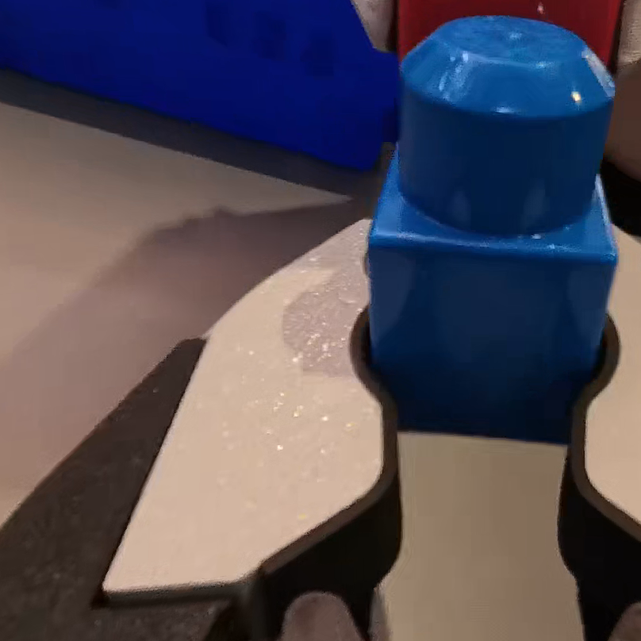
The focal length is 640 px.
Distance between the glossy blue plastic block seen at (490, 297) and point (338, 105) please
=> 0.267 m.
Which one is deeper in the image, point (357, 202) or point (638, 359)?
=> Point (357, 202).
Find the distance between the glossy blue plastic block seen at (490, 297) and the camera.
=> 0.077 m.
